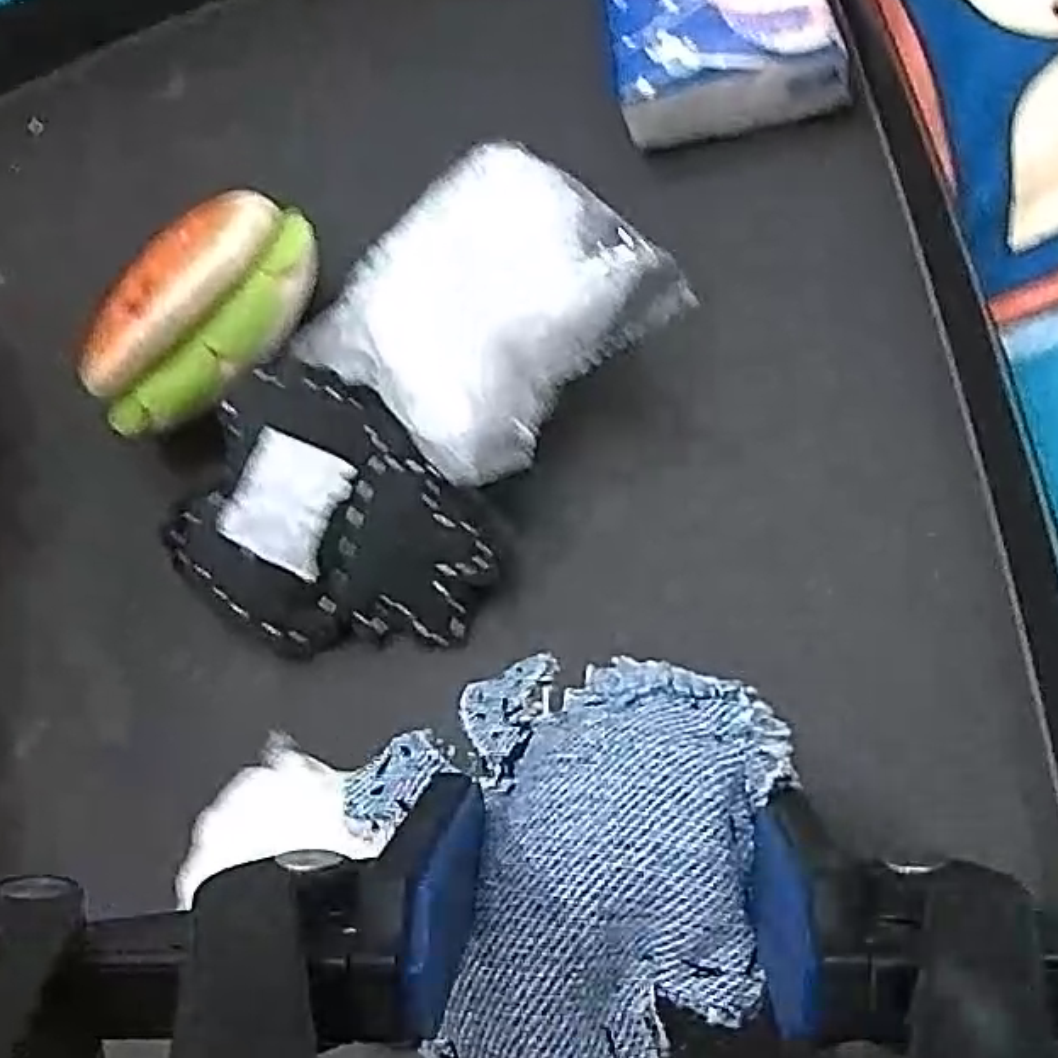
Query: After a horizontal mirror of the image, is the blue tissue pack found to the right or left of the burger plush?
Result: left
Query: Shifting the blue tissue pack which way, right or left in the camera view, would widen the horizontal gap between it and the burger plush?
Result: right
